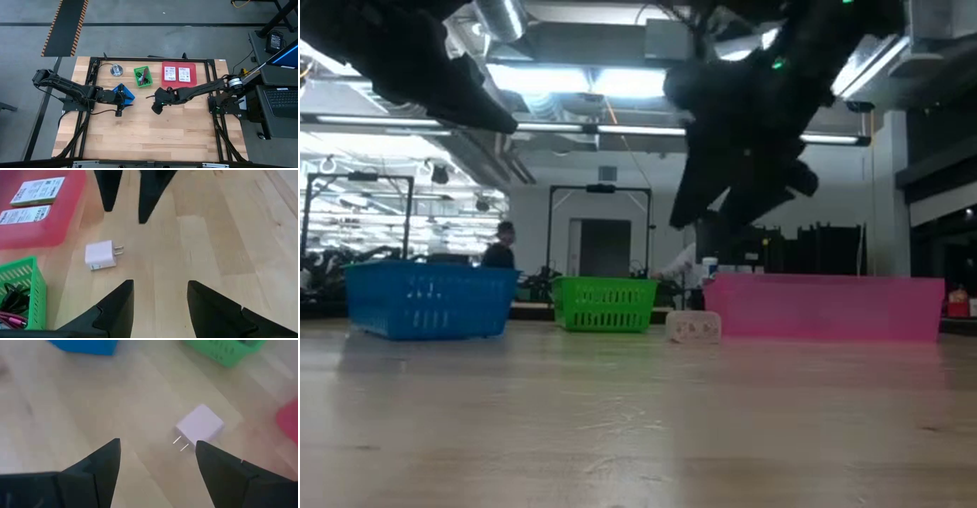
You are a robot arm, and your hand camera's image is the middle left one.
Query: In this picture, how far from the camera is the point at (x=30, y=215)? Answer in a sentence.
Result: The z-distance from the camera to the point at (x=30, y=215) is 15.9 in.
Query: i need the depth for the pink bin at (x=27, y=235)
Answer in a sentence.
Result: The pink bin at (x=27, y=235) appears at a camera distance of 13.3 in.
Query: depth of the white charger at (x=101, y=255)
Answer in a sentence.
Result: The distance from the camera to the white charger at (x=101, y=255) is 12.0 in.
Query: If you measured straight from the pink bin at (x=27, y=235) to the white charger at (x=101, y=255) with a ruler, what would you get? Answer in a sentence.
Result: distance from the pink bin at (x=27, y=235) to the white charger at (x=101, y=255) is roughly 5.7 in
